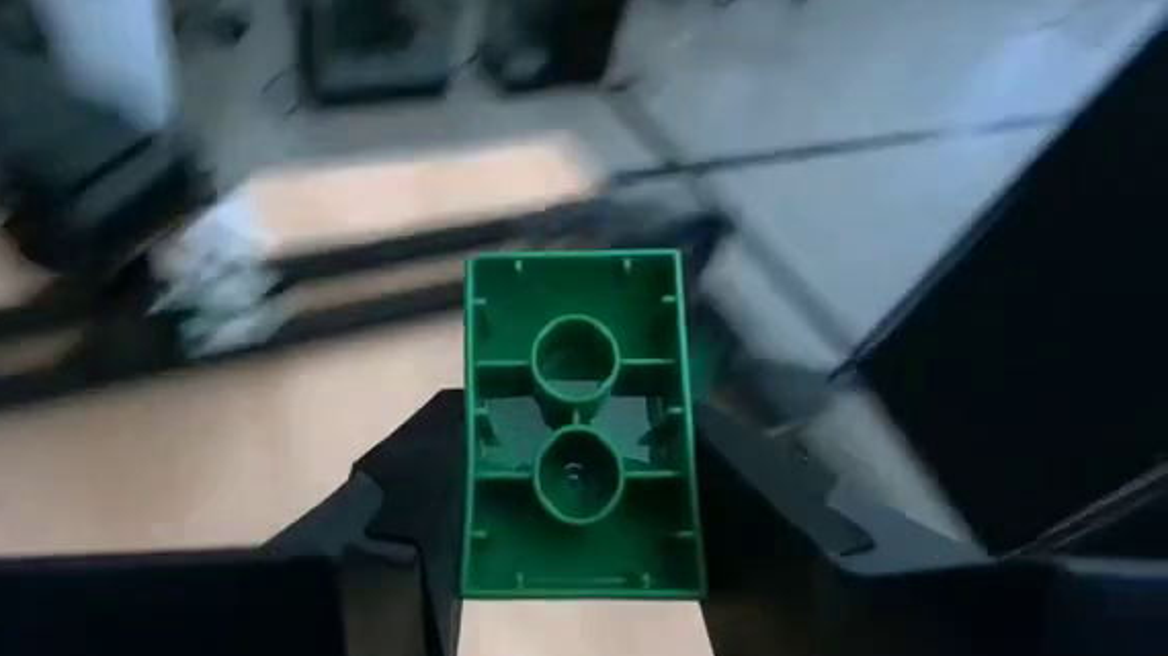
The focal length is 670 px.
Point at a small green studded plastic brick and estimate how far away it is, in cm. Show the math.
Location: (582, 495)
Edge pixels: (582, 253), (582, 597)
Apparent size = 597 - 253 = 344 px
Real size ≈ 4.8 cm
Depth = focal length × real size / apparent size = 670 × 4.8 / 344 = 9.3 cm
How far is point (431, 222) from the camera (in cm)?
52.1
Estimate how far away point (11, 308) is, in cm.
40.1
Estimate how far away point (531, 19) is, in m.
2.13
